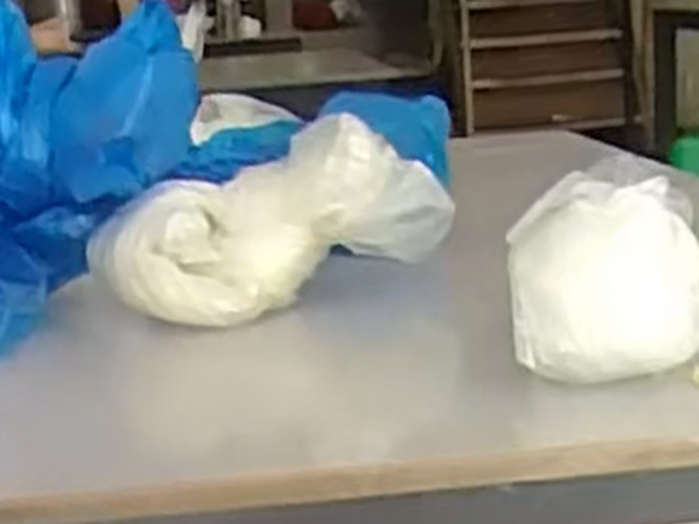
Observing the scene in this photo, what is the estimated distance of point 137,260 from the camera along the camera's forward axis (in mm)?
480

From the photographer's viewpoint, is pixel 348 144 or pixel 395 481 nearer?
pixel 395 481

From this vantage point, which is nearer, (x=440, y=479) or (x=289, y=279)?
(x=440, y=479)

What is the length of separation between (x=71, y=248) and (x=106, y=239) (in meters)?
0.037

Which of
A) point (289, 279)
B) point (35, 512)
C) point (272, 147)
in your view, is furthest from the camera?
point (272, 147)

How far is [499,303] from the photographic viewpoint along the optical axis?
1.693 ft

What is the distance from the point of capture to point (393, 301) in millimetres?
537

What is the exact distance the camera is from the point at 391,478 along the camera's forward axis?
0.349m

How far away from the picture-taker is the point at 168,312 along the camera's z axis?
1.619 ft

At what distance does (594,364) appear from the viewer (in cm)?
39.0

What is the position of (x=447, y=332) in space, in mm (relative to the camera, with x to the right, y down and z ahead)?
(41, 30, 533)

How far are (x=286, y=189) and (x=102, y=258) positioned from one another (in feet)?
0.266

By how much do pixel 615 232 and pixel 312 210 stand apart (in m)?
0.152

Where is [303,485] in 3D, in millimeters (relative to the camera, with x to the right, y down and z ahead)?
(-13, 62, 347)

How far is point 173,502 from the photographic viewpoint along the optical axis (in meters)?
0.342

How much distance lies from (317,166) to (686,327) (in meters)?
0.180

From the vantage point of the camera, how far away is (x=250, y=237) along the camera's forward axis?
0.513 meters

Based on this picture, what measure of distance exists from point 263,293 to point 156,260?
4.5cm

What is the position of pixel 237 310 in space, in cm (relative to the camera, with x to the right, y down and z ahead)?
(-4.4, 1.9, 49.2)

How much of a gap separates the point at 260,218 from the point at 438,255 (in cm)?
7.9

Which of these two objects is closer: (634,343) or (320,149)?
(634,343)

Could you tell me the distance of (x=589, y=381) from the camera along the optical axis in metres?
0.400

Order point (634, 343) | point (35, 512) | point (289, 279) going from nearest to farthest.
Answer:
point (35, 512) < point (634, 343) < point (289, 279)
